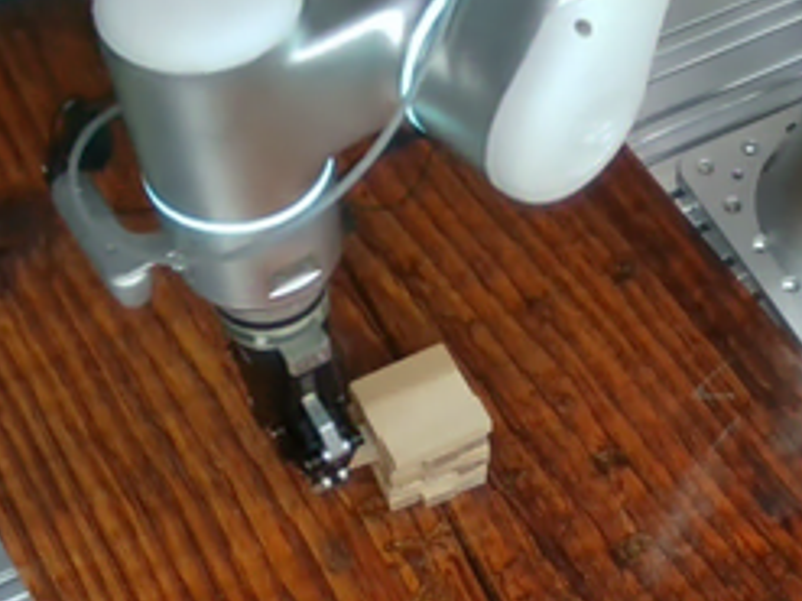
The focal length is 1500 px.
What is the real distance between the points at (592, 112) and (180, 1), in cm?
19.5
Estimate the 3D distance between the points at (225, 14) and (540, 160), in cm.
15.8
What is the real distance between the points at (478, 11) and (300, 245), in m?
0.169
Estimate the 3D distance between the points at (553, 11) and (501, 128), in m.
0.058
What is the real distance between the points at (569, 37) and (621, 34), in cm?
2.7
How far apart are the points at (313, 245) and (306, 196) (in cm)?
3.8
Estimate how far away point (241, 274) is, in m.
0.802
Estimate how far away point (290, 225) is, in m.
0.787
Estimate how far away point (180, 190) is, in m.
0.748
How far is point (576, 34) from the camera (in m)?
0.680
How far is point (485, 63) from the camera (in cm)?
69.9
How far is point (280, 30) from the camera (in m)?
0.680
